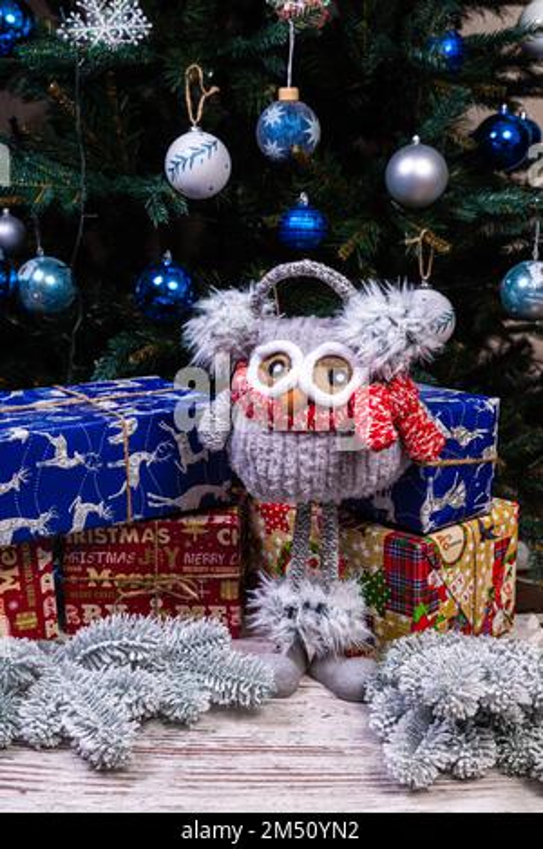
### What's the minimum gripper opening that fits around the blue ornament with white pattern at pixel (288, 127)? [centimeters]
About 6.6 centimeters across.

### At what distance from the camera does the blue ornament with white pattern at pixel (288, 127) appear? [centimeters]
Maybe 147.6 centimeters.

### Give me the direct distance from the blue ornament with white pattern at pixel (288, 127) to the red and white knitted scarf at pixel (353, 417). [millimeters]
Roughly 392 millimeters in a straight line.

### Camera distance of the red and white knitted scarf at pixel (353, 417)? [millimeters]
Approximately 1238 millimeters.

